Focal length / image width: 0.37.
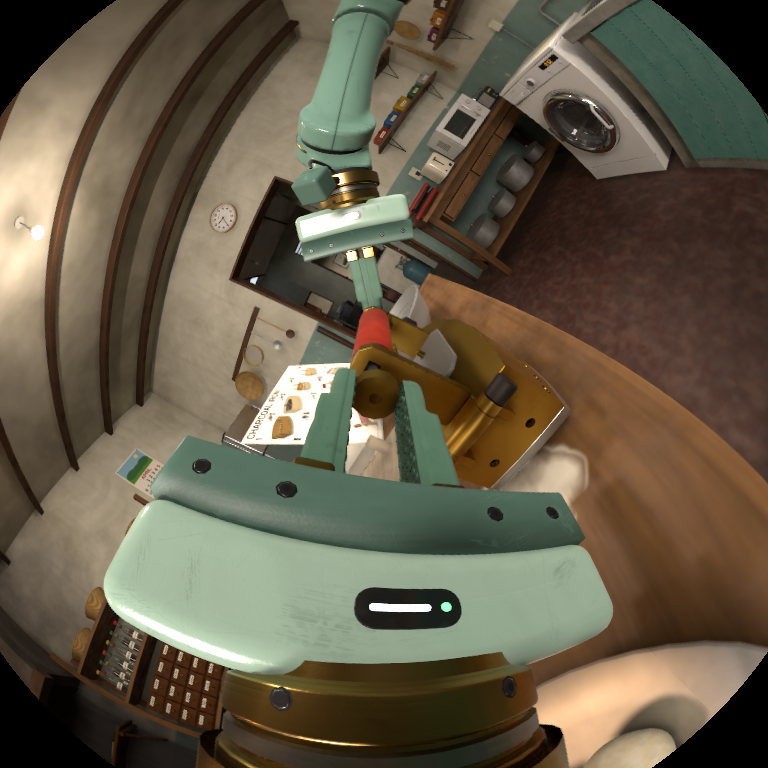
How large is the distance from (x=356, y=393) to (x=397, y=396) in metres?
0.021

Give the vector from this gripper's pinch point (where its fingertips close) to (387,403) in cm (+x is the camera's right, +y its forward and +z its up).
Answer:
(0.6, -0.5, -0.7)

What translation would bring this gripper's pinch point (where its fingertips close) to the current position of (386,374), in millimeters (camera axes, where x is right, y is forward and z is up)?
(6, -7, 9)

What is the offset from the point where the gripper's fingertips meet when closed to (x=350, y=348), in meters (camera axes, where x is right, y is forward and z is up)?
(-0.309, 2.464, 0.336)

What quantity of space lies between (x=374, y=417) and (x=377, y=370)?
1.01 inches

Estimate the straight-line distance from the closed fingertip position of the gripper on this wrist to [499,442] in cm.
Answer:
10.8

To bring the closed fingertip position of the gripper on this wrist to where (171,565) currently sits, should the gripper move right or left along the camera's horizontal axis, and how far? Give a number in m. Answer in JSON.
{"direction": "left", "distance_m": 0.031}

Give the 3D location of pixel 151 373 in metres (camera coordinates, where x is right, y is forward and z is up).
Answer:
(-2.897, 2.681, 0.131)

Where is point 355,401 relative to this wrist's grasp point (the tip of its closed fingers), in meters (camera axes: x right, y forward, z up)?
(-0.010, -0.006, -0.006)

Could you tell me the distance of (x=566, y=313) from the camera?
120.4cm

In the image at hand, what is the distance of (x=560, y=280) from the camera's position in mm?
1321

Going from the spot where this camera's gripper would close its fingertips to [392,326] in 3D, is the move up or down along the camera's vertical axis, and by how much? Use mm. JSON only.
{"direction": "up", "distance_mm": 60}

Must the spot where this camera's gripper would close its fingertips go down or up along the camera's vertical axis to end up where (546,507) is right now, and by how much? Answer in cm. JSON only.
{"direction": "down", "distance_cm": 3.2}

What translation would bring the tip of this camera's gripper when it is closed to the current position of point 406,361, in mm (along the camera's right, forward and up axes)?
(19, 26, 18)

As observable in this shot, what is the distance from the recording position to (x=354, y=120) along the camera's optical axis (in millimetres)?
184

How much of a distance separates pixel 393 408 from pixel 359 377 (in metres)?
0.024

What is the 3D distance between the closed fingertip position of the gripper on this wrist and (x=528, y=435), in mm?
127

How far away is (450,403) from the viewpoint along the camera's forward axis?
192 mm

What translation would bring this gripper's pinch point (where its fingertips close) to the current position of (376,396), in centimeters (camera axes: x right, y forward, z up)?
(0.0, 0.2, -0.3)

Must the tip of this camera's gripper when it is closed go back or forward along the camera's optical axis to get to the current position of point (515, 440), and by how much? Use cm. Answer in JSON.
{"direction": "forward", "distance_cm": 4.2}
